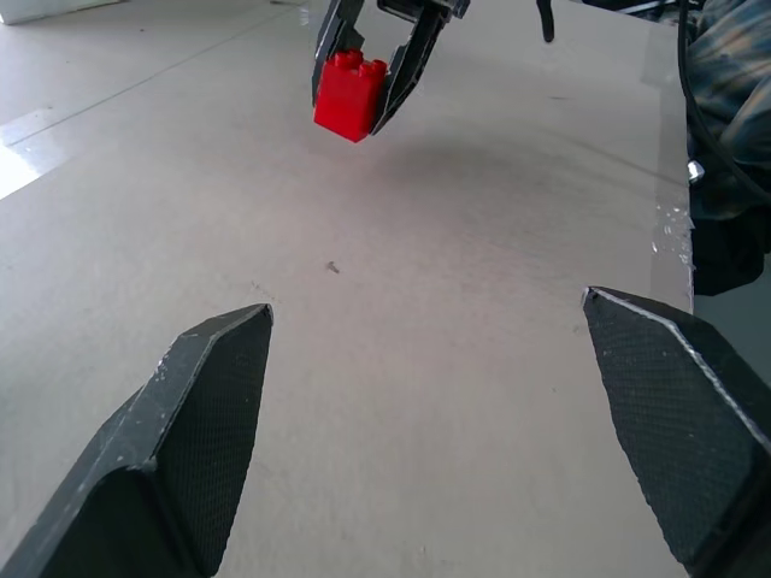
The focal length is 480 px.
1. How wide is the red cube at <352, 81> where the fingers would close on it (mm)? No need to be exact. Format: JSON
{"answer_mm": 32}
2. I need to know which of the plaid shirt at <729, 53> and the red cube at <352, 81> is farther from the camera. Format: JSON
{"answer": "plaid shirt"}
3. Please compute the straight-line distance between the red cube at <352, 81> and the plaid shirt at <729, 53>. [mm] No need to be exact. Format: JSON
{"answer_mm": 794}
